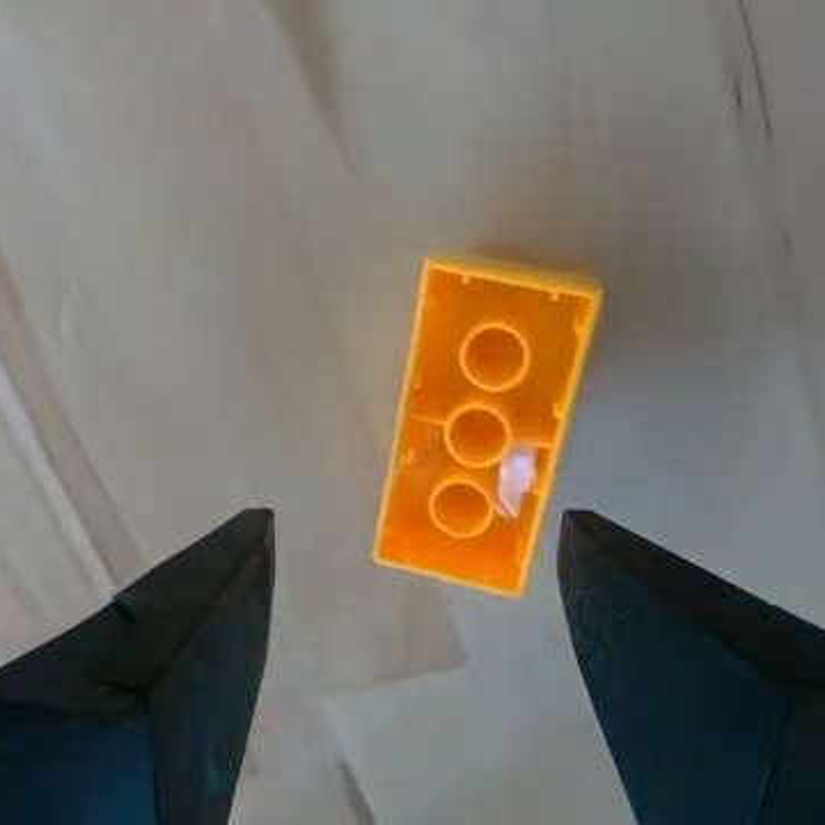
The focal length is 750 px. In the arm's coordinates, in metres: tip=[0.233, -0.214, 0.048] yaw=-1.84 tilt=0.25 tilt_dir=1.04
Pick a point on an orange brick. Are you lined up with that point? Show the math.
Orange brick: pixel (486, 429)
Spot straight below the gripper: (459, 467)
Gap right in the picture: about 0.004 m
Gap up in the picture: about 0.006 m
Picture right, in the arm's axes = (cos(yaw), sin(yaw)) = (cos(-1.84), sin(-1.84)) = (-0.266, -0.964)
Picture up, in the arm's axes = (-sin(yaw), cos(yaw)) = (0.964, -0.266)
Move = gap right * picture right + gap up * picture up = 0.004 * (-0.266, -0.964) + 0.006 * (0.964, -0.266) = (0.005, -0.005) m
New position = tip + move = (0.233, -0.214) + (0.005, -0.005) = (0.238, -0.219) m
Distance to move = sqrt(0.005^2 + (-0.005)^2) = 0.007 m
Lined up (within 0.02 m)? 0.007 < 0.02, so yes
